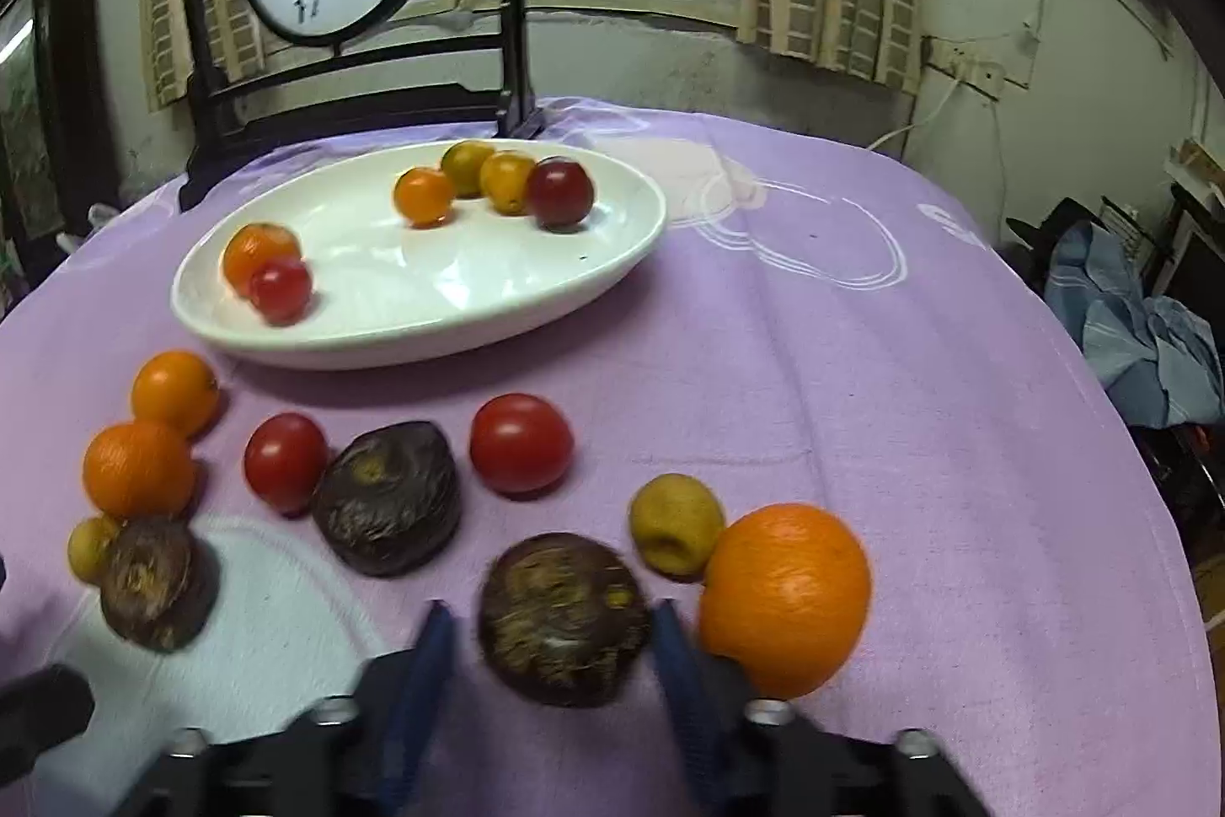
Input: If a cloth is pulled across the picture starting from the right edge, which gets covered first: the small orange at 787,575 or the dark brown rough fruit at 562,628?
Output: the small orange
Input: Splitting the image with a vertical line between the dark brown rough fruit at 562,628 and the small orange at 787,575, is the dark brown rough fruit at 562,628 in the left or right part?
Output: left
